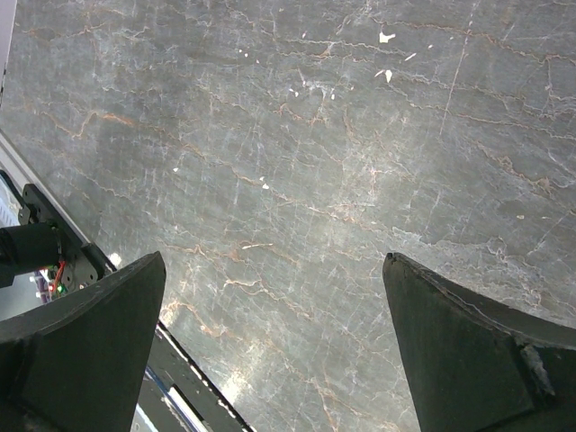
- From where this photo was taken, how far away is the spot at (306, 234), in cm?
- 31.4 centimeters
- Give me the difference in range between the spot at (275, 105) and the spot at (544, 267), the first being farther. I need it in cm.
- 8.4 centimeters
- What is the distance between the spot at (58, 112) and the spot at (306, 234), measured point to point, in cm?
- 38.4 centimeters
